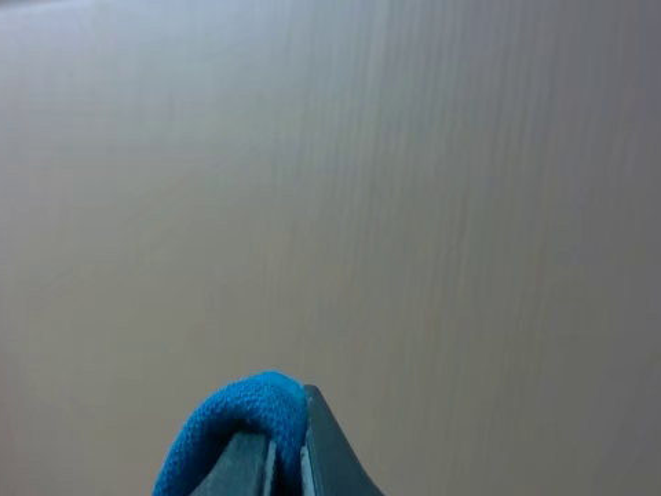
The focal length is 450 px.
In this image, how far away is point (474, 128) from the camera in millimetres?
276

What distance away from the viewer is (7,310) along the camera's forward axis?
0.405m

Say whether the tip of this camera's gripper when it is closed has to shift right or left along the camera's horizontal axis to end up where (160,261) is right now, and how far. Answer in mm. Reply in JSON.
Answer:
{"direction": "left", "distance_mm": 128}

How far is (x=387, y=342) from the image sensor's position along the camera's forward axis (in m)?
0.295

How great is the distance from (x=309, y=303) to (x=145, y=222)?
0.155 m

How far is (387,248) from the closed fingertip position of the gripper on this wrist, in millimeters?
207

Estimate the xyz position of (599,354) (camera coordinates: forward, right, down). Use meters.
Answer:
(0.260, 0.150, 0.060)

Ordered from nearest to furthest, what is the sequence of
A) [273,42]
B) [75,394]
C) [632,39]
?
[632,39] < [273,42] < [75,394]

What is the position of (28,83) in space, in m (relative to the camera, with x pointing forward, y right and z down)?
(0.398, -0.287, -0.156)

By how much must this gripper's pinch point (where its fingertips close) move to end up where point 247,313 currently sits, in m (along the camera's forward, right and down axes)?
(0.231, -0.053, 0.014)

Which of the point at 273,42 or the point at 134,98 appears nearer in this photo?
the point at 273,42

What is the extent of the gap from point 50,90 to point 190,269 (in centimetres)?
22.6

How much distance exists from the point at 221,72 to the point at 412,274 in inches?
8.10

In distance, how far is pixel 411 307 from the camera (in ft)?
0.952

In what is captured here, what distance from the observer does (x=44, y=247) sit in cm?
38.9

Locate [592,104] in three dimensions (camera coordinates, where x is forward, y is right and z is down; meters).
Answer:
(0.257, 0.144, -0.079)

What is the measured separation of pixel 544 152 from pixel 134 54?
12.51 inches

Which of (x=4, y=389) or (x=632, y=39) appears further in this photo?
(x=4, y=389)

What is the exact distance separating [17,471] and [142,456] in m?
0.158

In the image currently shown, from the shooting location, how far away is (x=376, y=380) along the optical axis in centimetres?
29.8

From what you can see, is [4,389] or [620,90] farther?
[4,389]

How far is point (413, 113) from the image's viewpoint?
287 mm

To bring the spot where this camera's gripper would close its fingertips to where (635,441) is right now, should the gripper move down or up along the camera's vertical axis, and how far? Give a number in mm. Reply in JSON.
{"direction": "down", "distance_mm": 72}

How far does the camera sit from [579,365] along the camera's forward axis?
0.263 metres

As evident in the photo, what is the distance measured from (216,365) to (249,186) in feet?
0.453

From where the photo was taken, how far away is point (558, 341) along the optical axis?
0.872 feet

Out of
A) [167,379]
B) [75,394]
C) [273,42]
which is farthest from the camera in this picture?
[75,394]
